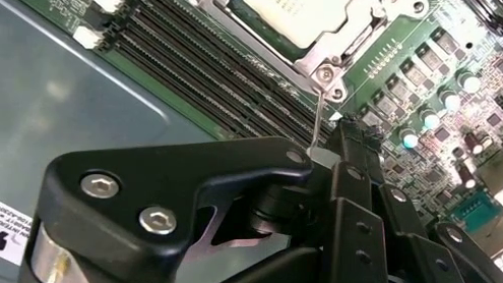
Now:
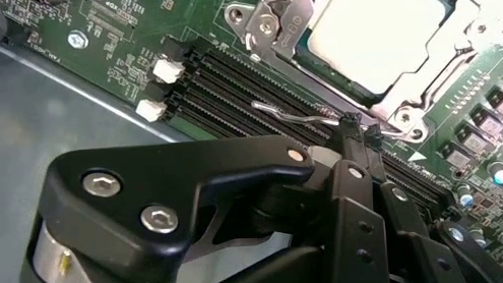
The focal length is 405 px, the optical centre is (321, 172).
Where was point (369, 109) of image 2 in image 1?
[293, 64]
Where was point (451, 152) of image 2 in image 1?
[366, 113]
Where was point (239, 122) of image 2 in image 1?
[174, 64]
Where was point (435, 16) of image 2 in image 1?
out of view
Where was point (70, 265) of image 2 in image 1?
on the gripper
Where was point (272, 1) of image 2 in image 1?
out of view
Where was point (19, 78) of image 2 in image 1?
out of view
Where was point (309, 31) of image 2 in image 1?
out of view
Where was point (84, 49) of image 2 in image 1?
out of view
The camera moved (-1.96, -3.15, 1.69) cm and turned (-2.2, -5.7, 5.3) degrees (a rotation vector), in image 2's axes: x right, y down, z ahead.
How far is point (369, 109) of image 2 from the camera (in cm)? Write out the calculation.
In image 1: (293, 64)
Lens distortion: small
Without the rotation = (293, 64) rotated by (2.2, 5.7, -5.3) degrees = (323, 49)
Shift in y = 49 − 109 = -60 px
Pixels from centre = 49 − 172 = -123 px
Depth = (focal length × move down − pixels from centre × move ahead) ÷ shift = (405 × (-3.15) − (-123) × 1.69) ÷ (-60) = (-1275.75 − (-207.87)) ÷ (-60) = -1067.88 ÷ (-60) = 17.8 cm
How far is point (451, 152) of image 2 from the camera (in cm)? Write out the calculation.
In image 1: (366, 113)
Lens distortion: small
Without the rotation = (366, 113) rotated by (2.2, 5.7, -5.3) degrees = (401, 90)
Shift in y = 90 − 152 = -62 px
Pixels from centre = 90 − 172 = -82 px
Depth = (focal length × move down − pixels from centre × move ahead) ÷ shift = (405 × (-3.15) − (-82) × 1.69) ÷ (-62) = (-1275.75 − (-138.58)) ÷ (-62) = -1137.17 ÷ (-62) = 18.3 cm
